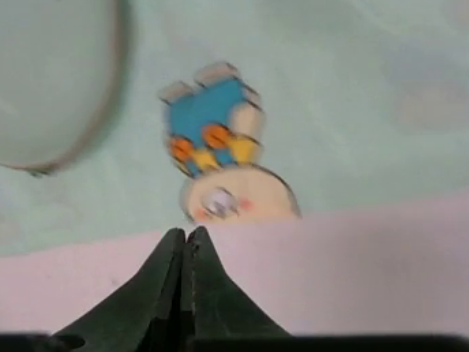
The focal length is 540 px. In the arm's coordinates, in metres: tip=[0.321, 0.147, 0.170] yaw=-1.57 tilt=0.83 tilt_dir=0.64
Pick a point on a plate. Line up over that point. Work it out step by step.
Plate: at (11, 6)
Going straight down, the gripper lands at: (353, 151)
Offset right in the image ≈ -0.231 m
Offset up in the image ≈ 0.077 m
Image right, in the arm's axes = (cos(yaw), sin(yaw)) = (cos(-1.57), sin(-1.57)) = (0.001, -1.000)
Image up, in the arm's axes = (-sin(yaw), cos(yaw)) = (1.000, 0.001)
Move = offset right × image right + offset up × image up = -0.231 × (0.001, -1.000) + 0.077 × (1.000, 0.001) = (0.077, 0.231) m
New position = tip + move = (0.321, 0.147) + (0.077, 0.231) = (0.398, 0.378) m
Length of the move = √(0.077² + 0.231²) = 0.243 m
Lined up already (within 0.02 m)? 0.243 ≥ 0.02, so no
